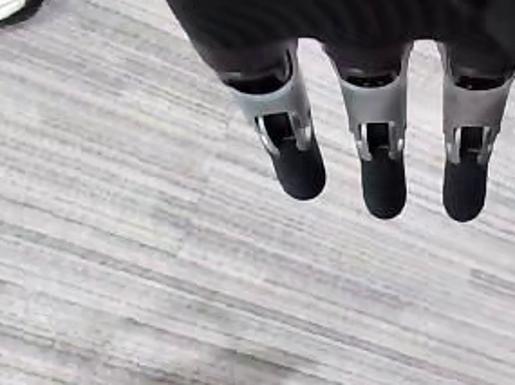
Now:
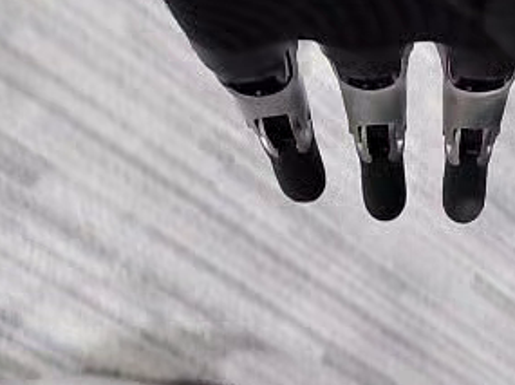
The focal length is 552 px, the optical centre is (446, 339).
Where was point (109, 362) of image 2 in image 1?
out of view
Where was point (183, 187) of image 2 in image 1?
[144, 266]
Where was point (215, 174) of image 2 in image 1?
[174, 243]
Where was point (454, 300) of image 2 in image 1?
[455, 304]
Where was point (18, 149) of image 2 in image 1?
out of view
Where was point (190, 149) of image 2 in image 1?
[141, 224]
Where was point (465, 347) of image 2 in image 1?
[479, 350]
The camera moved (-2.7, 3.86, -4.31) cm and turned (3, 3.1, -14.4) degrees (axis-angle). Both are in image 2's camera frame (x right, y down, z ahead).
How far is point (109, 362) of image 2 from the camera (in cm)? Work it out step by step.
Same point in image 1: out of view, so can't triangulate
Estimated depth ≈ 52.2 cm
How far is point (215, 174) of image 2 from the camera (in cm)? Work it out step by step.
Same point in image 1: (174, 243)
Lens distortion: small
With the camera's turn undone = (174, 243) rotated by (-3, -3.1, 14.4) degrees = (169, 201)
Disparity in x = 169 − 215 = -46 px
Pixels from centre = 169 − 446 = -277 px
Depth = (focal length × move right − pixels from centre × move ahead) / disparity = (552 × (-2.7) − (-277) × (-4.31)) / (-46) = (-1490.4 − 1193.87) / (-46) = -2684.27 / (-46) = 58.4 cm
